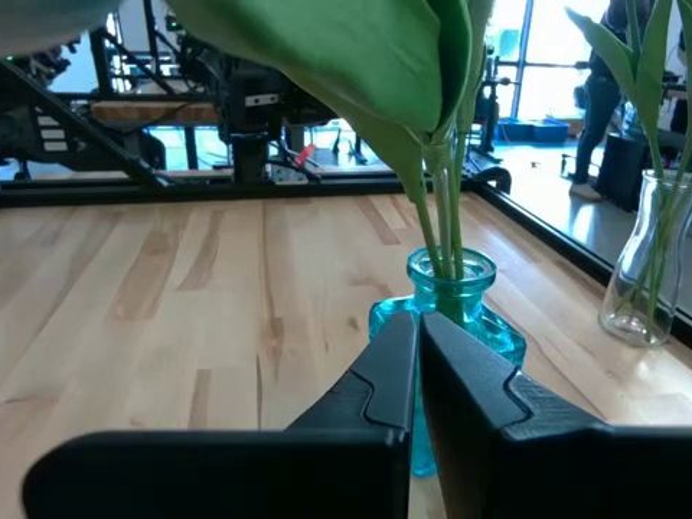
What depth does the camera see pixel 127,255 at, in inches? 21.4 in
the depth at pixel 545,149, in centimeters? 466.1 cm
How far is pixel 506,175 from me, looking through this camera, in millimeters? 768 mm
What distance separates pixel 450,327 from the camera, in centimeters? 9.4 cm
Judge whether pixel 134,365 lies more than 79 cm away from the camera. nope
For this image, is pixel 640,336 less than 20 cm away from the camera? nope
